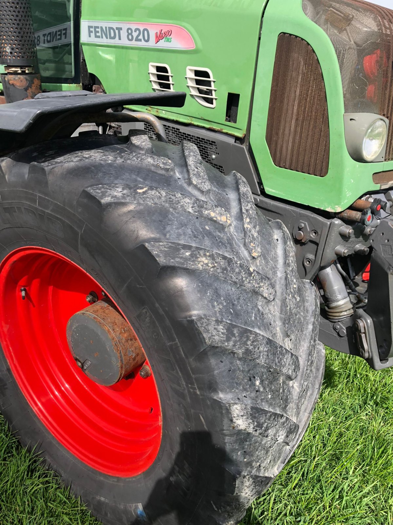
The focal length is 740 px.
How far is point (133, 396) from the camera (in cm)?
291.6
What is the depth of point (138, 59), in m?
3.106
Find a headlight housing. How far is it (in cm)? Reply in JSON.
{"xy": [366, 136], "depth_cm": 263.1}
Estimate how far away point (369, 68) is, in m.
2.687
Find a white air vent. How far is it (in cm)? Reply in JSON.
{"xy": [201, 86], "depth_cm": 291.5}
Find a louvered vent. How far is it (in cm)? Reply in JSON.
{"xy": [297, 110], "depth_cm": 270.5}
